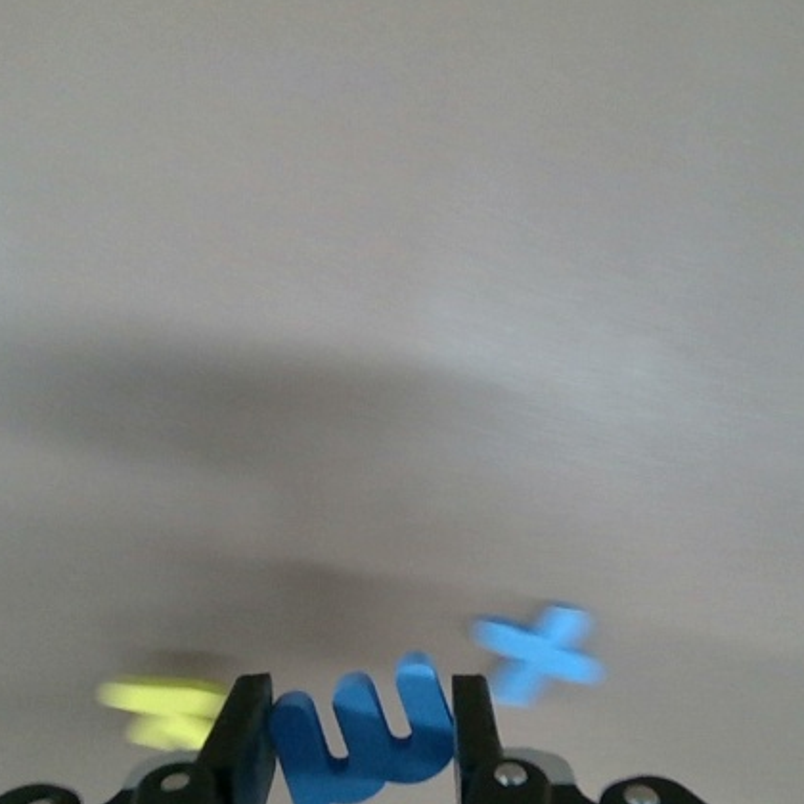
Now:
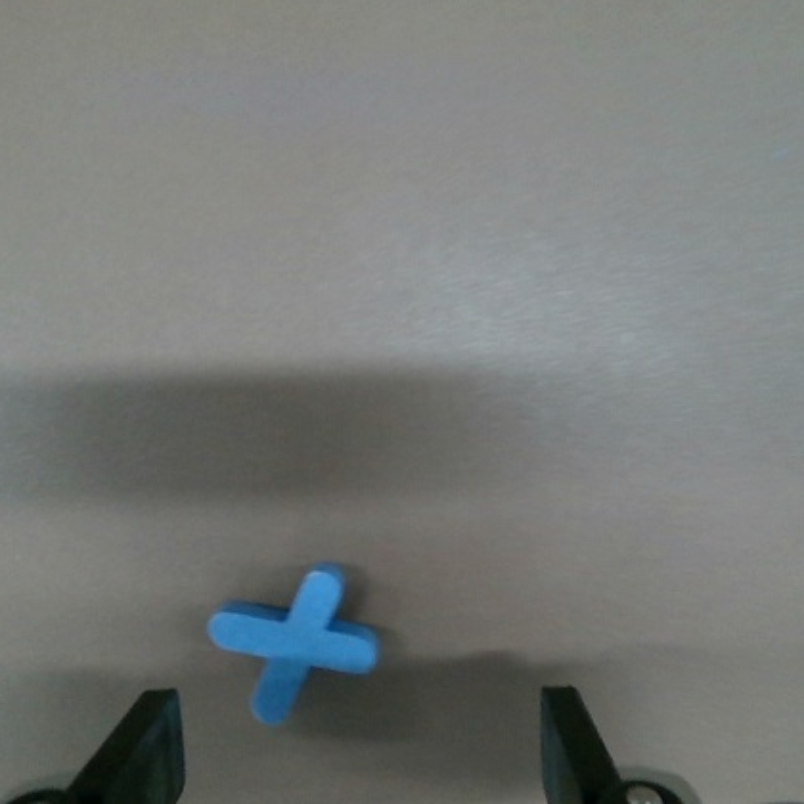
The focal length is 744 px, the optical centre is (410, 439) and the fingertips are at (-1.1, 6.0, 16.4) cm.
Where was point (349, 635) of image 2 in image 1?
[573, 656]
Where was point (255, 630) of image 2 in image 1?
[505, 638]
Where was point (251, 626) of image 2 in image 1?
[503, 635]
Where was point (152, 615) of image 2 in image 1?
[428, 608]
